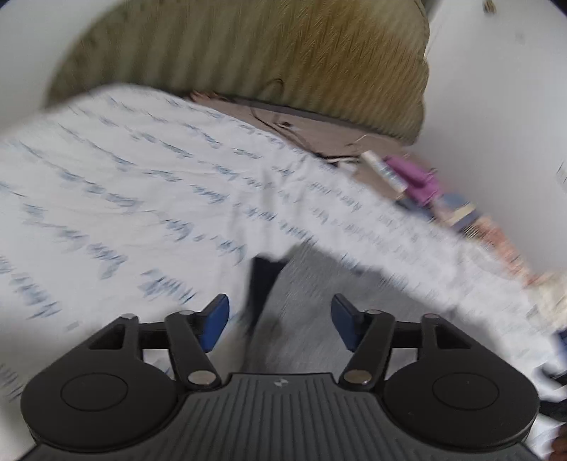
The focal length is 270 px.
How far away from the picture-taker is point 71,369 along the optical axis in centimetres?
4.9

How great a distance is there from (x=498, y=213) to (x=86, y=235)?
2068 mm

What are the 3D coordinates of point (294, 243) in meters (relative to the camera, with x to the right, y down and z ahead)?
(0.017, 0.009, 0.292)

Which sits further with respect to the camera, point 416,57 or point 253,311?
point 416,57

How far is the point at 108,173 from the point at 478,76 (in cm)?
216.6

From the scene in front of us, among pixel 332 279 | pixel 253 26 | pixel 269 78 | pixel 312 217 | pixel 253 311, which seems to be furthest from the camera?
pixel 269 78

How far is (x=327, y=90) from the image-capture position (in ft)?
3.026

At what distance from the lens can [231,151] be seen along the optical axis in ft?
1.251

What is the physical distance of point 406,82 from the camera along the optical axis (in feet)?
3.774

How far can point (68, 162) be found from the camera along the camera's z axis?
227 mm

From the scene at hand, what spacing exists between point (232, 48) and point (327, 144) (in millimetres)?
417

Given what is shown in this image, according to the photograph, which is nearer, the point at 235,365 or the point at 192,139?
the point at 235,365

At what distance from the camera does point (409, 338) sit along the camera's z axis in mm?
86

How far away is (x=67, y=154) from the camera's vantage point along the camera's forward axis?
23.4 centimetres

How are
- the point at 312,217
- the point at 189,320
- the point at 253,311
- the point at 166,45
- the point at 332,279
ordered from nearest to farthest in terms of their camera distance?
1. the point at 189,320
2. the point at 253,311
3. the point at 332,279
4. the point at 312,217
5. the point at 166,45

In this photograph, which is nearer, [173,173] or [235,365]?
[235,365]

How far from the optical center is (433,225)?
51.7 cm

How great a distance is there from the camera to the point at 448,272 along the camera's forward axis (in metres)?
0.404

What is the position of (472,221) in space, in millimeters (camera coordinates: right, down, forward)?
(838, -63, 931)

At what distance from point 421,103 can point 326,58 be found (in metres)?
1.005

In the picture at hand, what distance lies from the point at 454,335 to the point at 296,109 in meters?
0.983

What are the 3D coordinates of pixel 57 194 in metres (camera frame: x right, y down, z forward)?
(-0.223, -0.041, 0.197)

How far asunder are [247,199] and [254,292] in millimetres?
133
